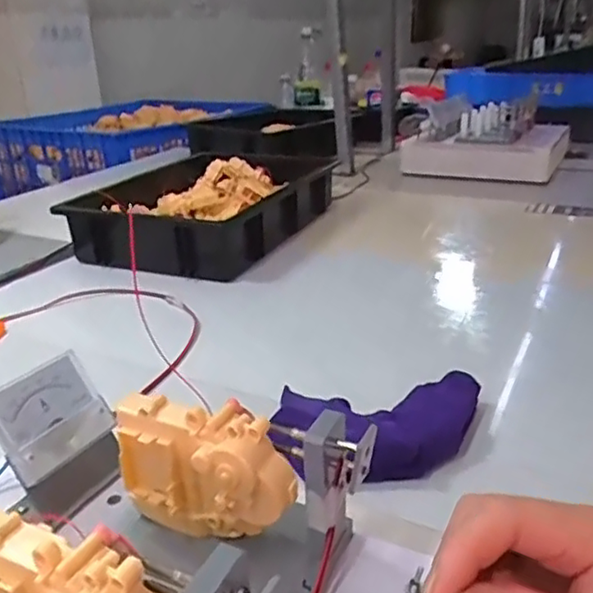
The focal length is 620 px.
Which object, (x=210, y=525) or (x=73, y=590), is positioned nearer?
(x=73, y=590)

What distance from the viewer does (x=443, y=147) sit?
1.46 meters

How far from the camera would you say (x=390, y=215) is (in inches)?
58.86

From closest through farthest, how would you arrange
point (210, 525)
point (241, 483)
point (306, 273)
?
1. point (241, 483)
2. point (210, 525)
3. point (306, 273)

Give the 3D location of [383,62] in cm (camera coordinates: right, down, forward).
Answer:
(28.1, -75.4, 200.6)

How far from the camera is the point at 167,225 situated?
851 mm

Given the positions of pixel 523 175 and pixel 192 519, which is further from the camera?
pixel 523 175

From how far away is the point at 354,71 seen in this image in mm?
2147

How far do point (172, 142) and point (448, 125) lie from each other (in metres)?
0.80

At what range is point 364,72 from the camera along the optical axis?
2.10m

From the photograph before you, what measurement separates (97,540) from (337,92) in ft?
4.62

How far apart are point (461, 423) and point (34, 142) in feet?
5.70

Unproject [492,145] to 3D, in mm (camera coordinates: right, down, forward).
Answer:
(476, -367, 1509)

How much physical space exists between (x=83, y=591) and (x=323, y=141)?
1546mm

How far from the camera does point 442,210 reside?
1407 mm

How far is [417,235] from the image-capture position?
5.023 ft

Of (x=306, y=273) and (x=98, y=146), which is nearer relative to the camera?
(x=306, y=273)

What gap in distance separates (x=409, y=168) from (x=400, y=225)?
5.50 inches

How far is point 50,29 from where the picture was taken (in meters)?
2.58

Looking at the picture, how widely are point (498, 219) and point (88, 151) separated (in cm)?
117.1

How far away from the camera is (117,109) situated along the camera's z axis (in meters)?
2.50

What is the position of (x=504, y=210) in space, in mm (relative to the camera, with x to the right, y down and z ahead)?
(432, -178, 1295)

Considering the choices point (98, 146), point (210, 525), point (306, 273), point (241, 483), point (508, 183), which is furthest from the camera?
point (98, 146)
